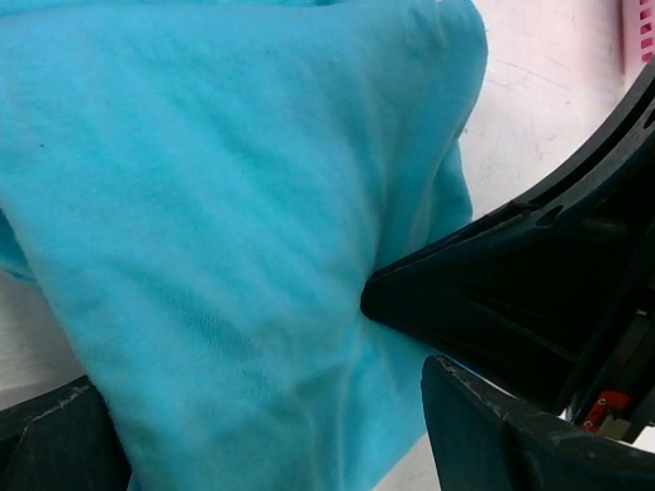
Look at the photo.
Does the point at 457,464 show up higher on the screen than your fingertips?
No
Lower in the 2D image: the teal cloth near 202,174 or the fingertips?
The fingertips
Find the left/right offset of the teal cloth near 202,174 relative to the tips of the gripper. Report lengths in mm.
Left 23 mm
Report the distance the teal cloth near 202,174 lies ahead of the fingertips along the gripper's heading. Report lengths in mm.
36 mm
